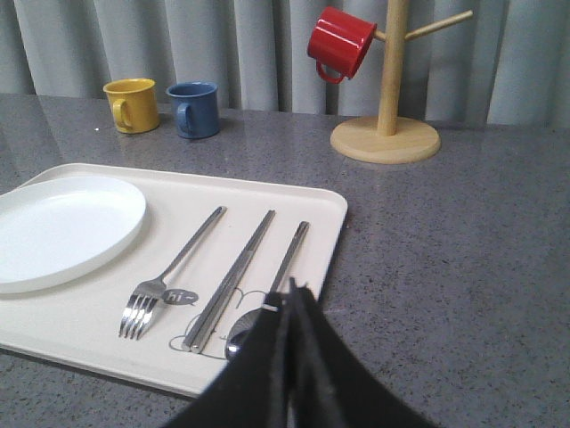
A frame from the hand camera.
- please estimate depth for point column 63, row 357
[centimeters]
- ~30.5 cm
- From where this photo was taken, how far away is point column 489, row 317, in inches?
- ~12.9 in
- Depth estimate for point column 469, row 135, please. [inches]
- ~24.4 in
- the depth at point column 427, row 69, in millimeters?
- ~664 mm
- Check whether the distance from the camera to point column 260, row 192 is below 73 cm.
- Yes
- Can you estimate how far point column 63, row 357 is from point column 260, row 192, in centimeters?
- ~25.9 cm
